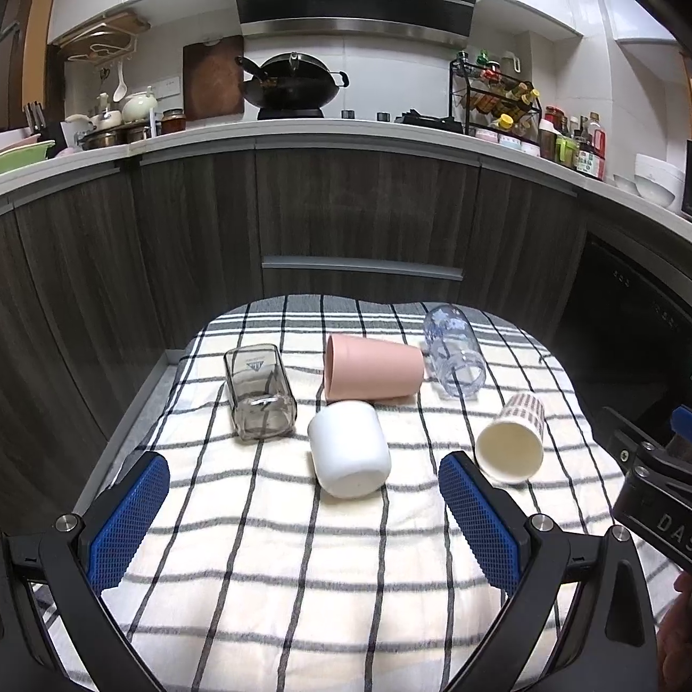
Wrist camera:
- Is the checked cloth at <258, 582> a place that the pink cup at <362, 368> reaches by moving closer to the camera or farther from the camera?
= closer
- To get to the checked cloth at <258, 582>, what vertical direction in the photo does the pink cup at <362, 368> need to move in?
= down
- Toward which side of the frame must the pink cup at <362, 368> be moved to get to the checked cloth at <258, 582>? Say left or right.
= left
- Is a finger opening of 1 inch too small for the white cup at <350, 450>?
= yes
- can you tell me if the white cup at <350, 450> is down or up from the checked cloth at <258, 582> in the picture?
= up
